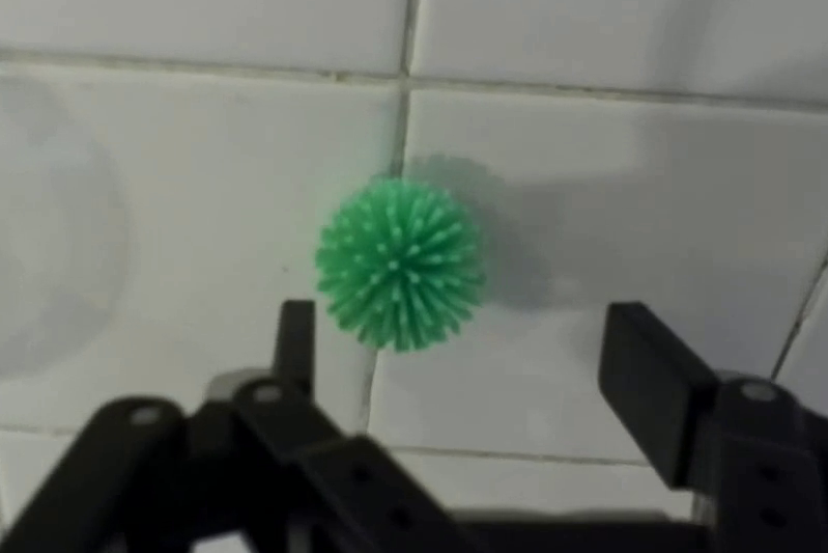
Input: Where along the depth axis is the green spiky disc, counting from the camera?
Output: Maybe 171 mm.
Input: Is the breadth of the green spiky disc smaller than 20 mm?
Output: Nope
